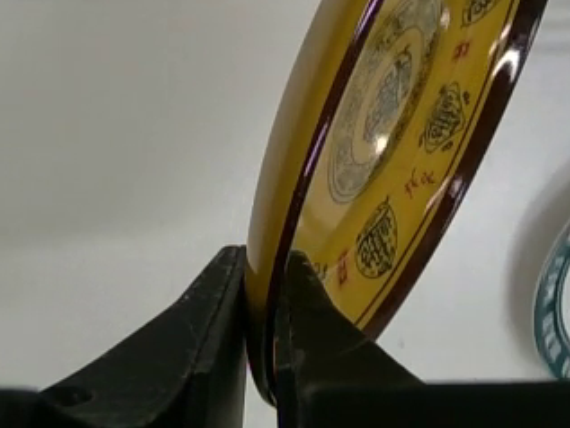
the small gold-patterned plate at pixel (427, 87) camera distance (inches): 7.6
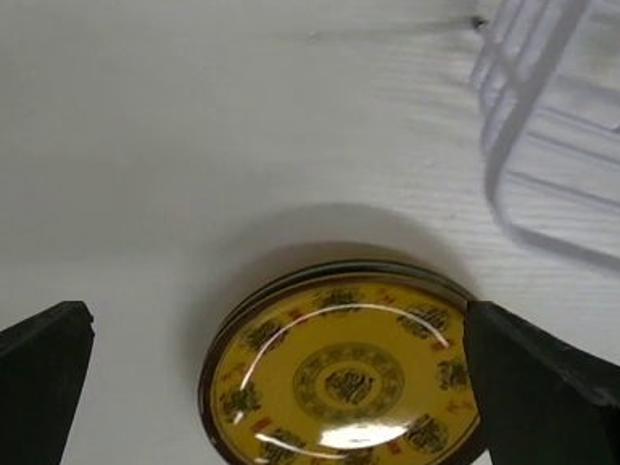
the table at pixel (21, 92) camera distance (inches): 10.1
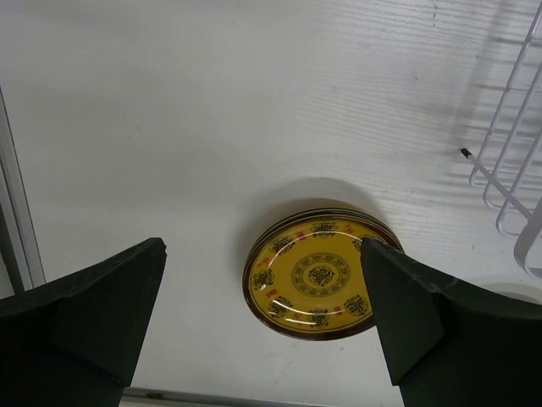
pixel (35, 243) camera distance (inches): 12.5
